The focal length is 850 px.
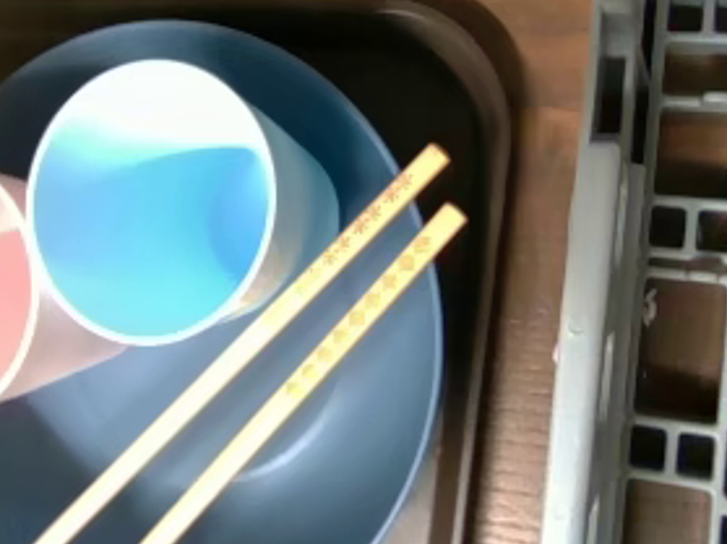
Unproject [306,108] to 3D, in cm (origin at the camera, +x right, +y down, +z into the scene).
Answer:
(-1.8, -5.2, 26.6)

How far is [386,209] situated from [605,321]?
79 mm

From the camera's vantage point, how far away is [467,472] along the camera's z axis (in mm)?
285

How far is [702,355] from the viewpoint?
0.265 metres

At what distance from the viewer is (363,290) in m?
0.268

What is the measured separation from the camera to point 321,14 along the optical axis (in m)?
0.307

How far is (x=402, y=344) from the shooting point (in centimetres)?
27.3

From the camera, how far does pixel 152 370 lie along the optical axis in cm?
32.3

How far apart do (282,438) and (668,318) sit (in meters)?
0.137

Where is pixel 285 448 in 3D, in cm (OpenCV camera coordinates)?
(-2.7, 6.2, 30.4)

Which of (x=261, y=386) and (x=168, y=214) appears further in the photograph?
(x=261, y=386)

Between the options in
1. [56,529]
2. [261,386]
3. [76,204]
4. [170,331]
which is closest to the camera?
[170,331]

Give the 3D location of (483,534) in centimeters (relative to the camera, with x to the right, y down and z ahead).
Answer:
(4.0, 8.7, 28.8)

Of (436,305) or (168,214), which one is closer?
(436,305)

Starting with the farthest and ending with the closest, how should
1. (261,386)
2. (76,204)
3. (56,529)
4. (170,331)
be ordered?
1. (261,386)
2. (56,529)
3. (76,204)
4. (170,331)

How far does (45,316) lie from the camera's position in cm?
23.9

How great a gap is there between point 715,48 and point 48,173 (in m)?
0.200

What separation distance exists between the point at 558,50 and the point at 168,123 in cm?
13.2

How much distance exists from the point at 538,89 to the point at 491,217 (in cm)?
4.7

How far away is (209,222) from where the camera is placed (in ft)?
0.985

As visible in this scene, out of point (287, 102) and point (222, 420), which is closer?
point (287, 102)

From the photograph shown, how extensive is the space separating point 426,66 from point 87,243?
0.426 feet

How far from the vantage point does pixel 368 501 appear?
0.867ft
